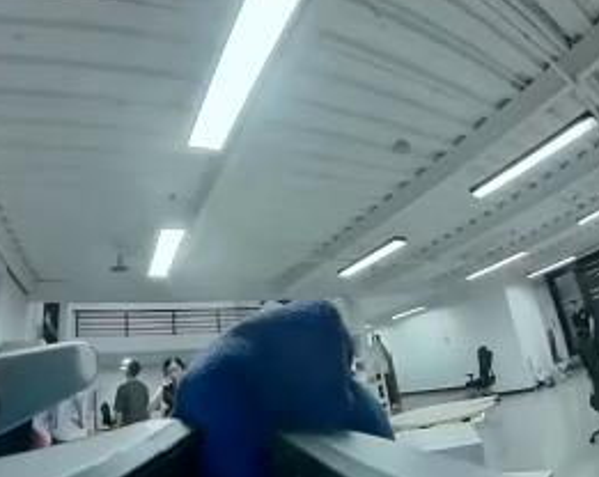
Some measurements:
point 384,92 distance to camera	2.2 metres
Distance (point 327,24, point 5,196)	2.6 metres
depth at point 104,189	2.4 metres
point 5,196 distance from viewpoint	2.1 metres
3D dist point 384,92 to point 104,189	2.2 metres
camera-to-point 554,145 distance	2.4 metres
